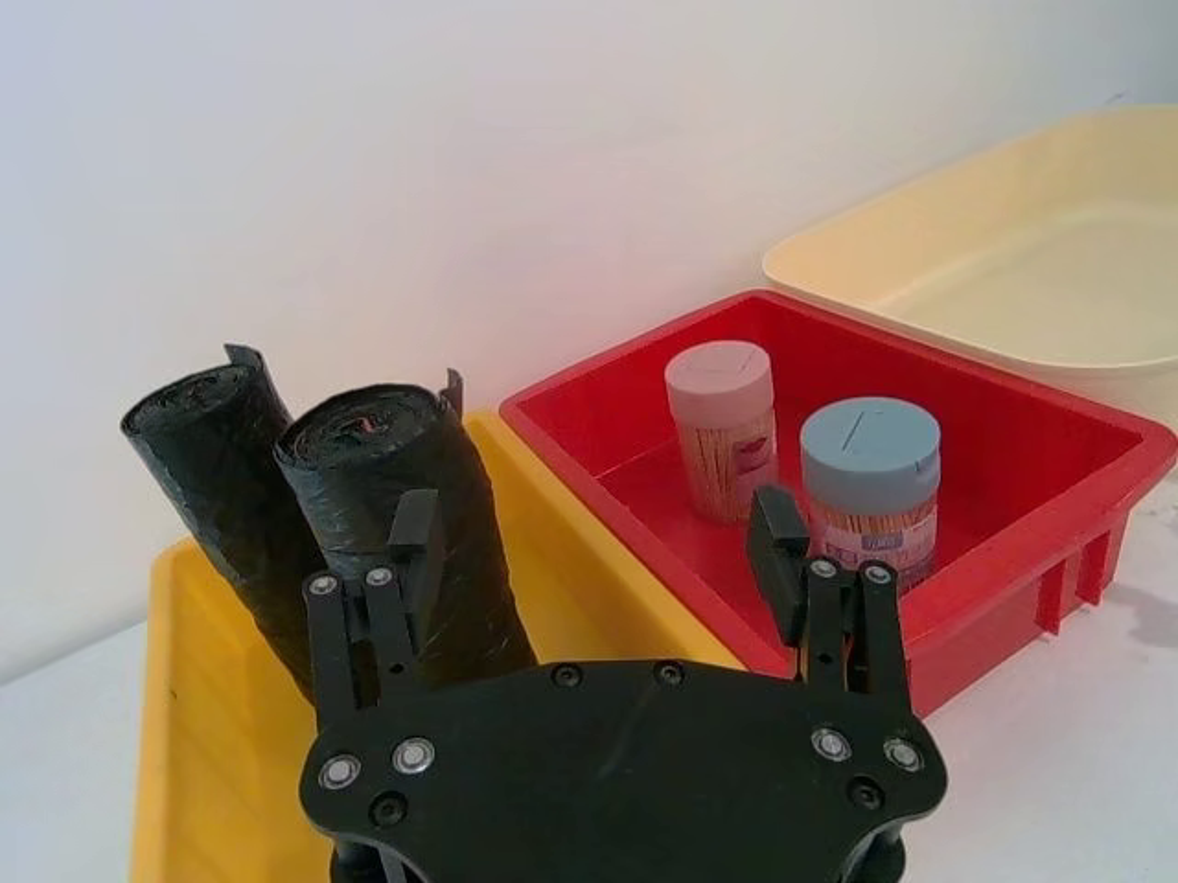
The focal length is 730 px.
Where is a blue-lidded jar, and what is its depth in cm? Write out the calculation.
Pixel: (869, 486)
Edge pixels: (803, 493), (937, 493)
Span in the image = 937 − 803 = 134 px
Actual span ≈ 4.8 cm
Depth = focal length × actual span / span in the image = 730 × 4.8 / 134 = 26.1 cm
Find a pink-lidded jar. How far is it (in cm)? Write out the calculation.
Pixel: (720, 433)
Edge pixels: (715, 341), (731, 522)
Span in the image = √((731 − 715)² + (522 − 341)²) = 182 px
Actual span ≈ 9.0 cm
Depth = focal length × actual span / span in the image = 730 × 9.0 / 182 = 36.1 cm
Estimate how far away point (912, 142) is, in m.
0.55
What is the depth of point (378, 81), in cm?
37.6
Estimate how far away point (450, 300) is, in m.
0.44
